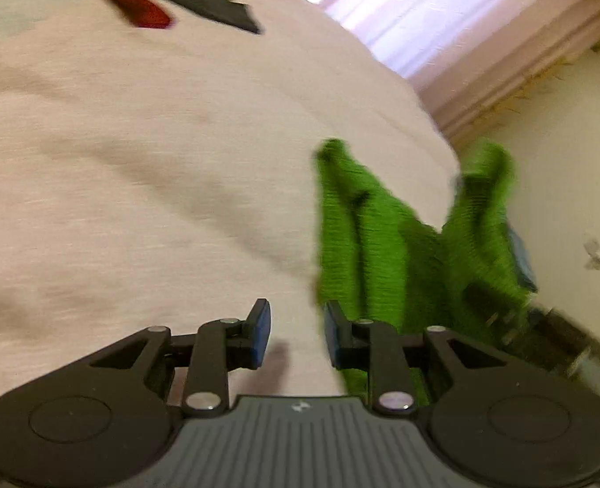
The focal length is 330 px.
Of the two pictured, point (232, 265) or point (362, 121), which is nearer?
point (232, 265)

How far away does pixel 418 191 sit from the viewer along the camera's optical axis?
0.64 m

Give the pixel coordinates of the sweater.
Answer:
(377, 246)

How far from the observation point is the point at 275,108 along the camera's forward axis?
350mm

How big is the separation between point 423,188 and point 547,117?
1740 mm

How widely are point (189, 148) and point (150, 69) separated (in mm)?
90

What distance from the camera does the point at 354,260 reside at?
0.27m

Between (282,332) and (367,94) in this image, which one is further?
(367,94)

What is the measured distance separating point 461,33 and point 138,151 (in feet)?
6.66

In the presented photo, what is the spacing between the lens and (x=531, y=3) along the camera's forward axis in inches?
47.72

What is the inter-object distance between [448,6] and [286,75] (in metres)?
1.65

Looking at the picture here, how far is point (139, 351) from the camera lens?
0.286 ft

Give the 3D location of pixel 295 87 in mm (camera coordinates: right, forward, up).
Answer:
(-7, 452, 230)

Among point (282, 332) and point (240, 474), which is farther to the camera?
point (282, 332)

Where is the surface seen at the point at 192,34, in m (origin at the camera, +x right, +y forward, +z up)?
(-0.126, 0.318, 0.243)

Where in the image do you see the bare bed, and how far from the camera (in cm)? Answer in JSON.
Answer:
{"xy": [130, 167], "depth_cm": 17.7}

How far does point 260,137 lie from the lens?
0.957 feet

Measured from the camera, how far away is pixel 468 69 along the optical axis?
5.309ft

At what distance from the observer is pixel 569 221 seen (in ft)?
4.54
